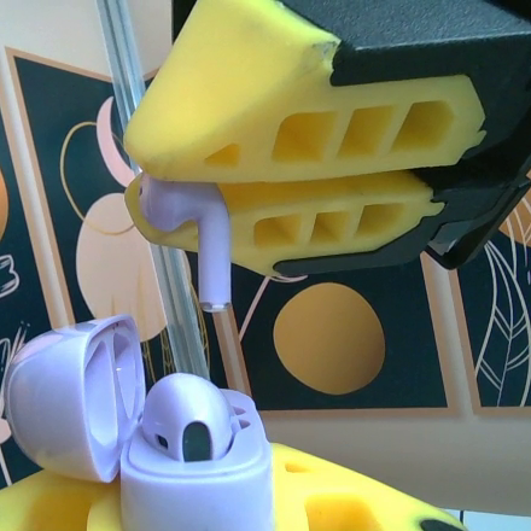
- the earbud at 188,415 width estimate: 1.2 centimeters.
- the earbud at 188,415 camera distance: 6.1 centimeters.
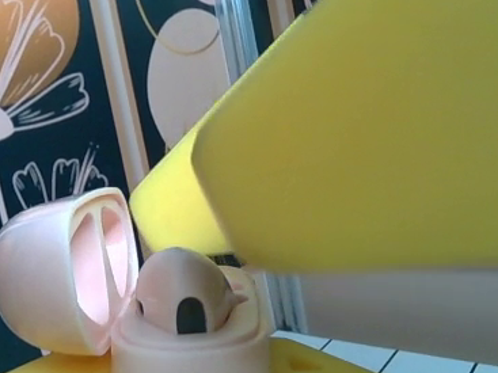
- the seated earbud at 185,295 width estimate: 1.3 centimeters.
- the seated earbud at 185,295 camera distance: 6.6 centimeters.
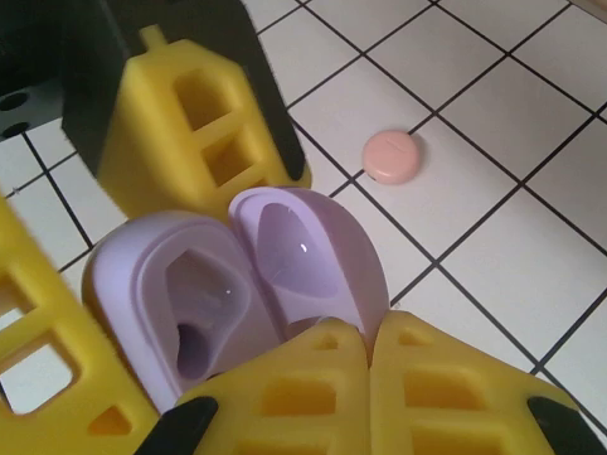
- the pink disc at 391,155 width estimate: 4.7 centimeters.
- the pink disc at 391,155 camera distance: 41.4 centimeters.
